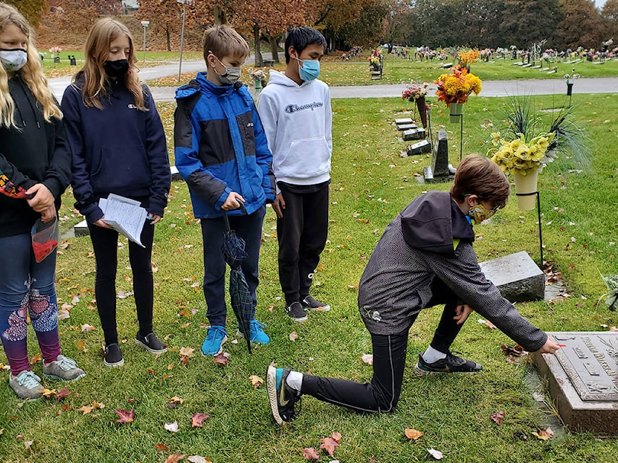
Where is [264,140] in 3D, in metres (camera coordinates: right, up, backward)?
(-0.31, 0.64, -3.98)

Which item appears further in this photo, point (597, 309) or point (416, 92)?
point (416, 92)

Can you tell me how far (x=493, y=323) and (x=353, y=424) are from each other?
99cm

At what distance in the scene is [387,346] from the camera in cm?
309

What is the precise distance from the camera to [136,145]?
357cm

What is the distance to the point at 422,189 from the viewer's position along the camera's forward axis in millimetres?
8651

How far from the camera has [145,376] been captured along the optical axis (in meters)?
3.87

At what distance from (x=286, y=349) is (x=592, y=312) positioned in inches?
97.7

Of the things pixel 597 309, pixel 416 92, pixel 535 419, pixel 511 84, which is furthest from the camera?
pixel 511 84

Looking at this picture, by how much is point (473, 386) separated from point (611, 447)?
2.83 ft

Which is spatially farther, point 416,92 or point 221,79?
point 416,92

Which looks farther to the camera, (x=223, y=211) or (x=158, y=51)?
(x=158, y=51)

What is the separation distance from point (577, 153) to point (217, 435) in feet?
14.9

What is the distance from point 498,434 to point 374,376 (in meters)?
0.76

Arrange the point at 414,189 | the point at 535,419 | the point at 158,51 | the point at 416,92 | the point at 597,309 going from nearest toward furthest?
the point at 535,419, the point at 597,309, the point at 414,189, the point at 416,92, the point at 158,51

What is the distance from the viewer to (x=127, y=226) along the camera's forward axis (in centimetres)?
349

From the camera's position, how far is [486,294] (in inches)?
118

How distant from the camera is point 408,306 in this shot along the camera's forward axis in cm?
307

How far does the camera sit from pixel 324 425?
3.26m

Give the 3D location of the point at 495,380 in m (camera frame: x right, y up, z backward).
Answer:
(1.22, -0.97, -3.63)

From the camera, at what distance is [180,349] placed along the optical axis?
421 cm

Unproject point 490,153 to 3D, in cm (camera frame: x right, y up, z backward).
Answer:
(295, 127, -905)

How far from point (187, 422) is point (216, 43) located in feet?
7.68
